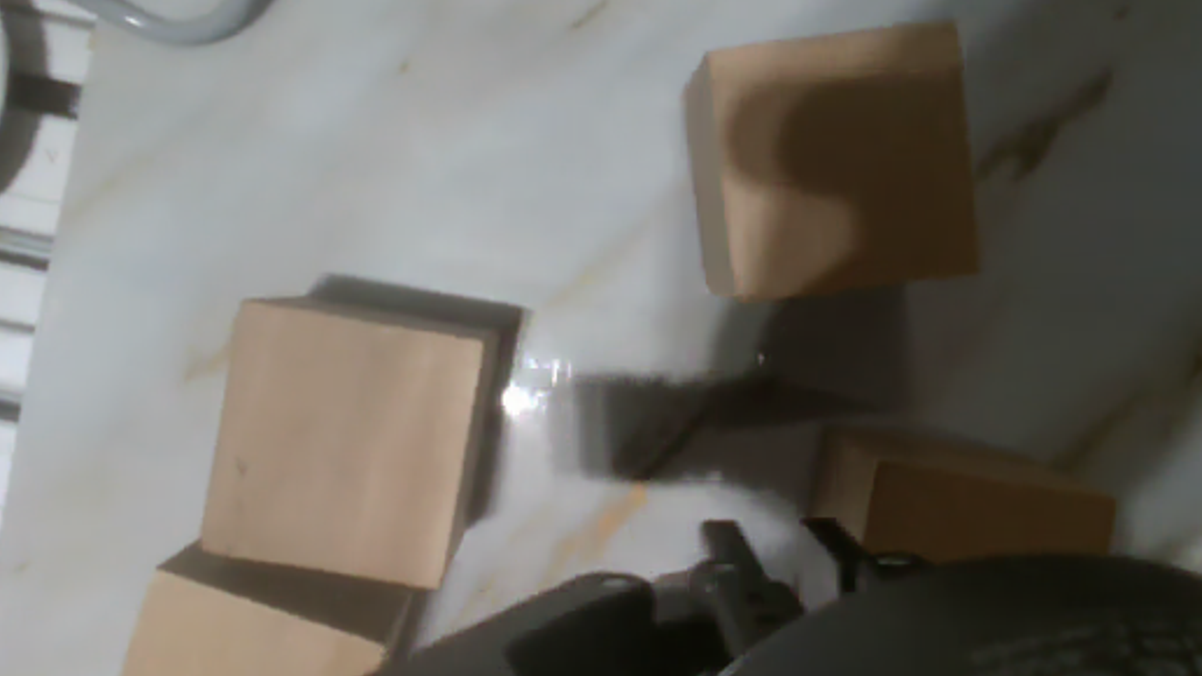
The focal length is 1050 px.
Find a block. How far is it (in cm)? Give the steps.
Pixel: (825, 124)
Edges: (816, 39), (848, 288)
Apparent size = sqrt((848 - 816)^2 + (288 - 39)^2) = 251 px
Real size ≈ 5.9 cm
Distance from the camera = focal length * real size / apparent size = 1050 * 5.9 / 251 = 24.7 cm
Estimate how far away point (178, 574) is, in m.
0.252
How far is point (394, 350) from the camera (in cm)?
25.0
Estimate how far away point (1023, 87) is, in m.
0.305
